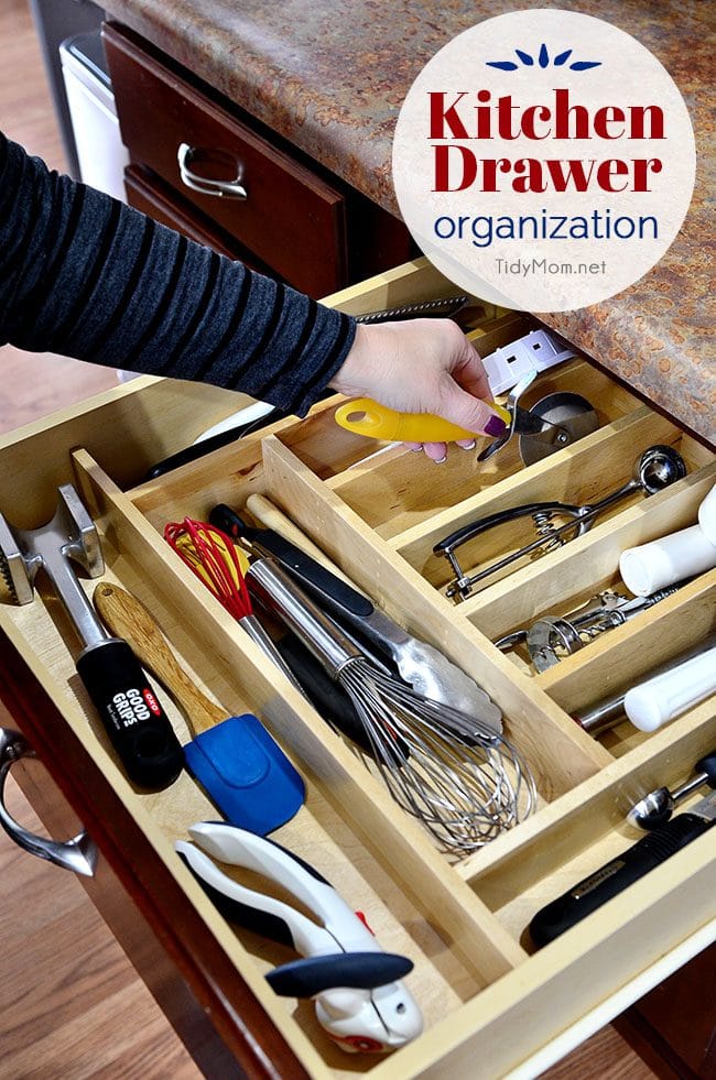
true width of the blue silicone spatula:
5 centimetres
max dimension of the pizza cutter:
20 centimetres
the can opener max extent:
18 centimetres
